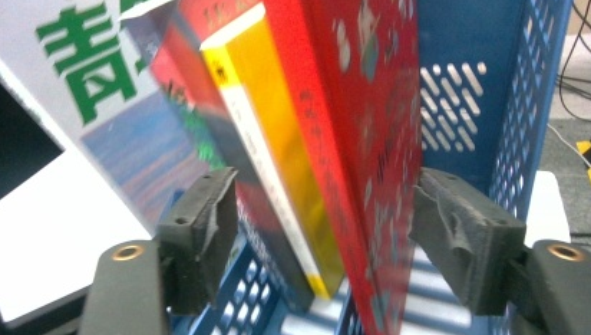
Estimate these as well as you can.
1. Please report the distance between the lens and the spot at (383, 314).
18.2 cm
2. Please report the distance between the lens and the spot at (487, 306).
7.4 cm
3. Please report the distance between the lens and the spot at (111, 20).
18.1 cm
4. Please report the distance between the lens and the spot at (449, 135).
28.6 cm
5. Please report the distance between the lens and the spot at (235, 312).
22.2 cm
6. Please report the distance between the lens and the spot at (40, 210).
48.5 cm
